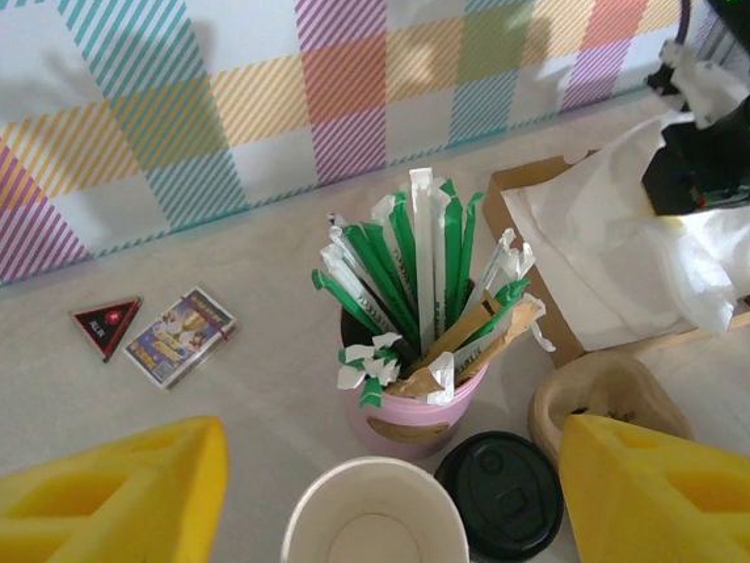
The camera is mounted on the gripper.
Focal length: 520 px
1. Split the photo with one vertical cut so the lidless paper cup and the black lid land in different parts: is the lidless paper cup in the right or left part?
Options: right | left
left
2. If the arm picks up the lidless paper cup and sets it down on the black lid, is its sideways motion in the image rightward?
Options: yes | no
yes
